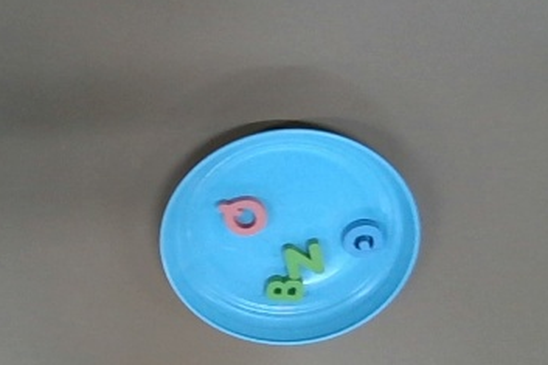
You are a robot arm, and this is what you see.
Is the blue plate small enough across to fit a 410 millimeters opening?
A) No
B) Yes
B) Yes
